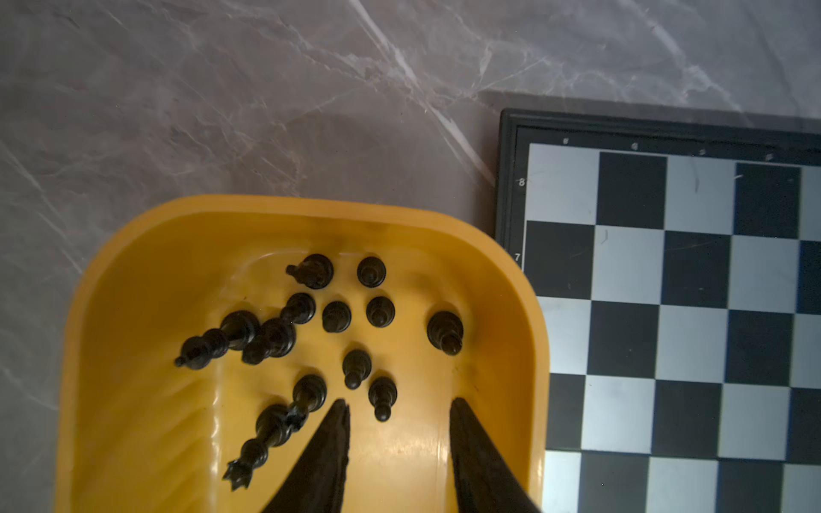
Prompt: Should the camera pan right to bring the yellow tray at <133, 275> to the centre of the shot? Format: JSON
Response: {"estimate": "no"}

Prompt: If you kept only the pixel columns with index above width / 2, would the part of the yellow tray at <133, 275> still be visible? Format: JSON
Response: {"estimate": "no"}

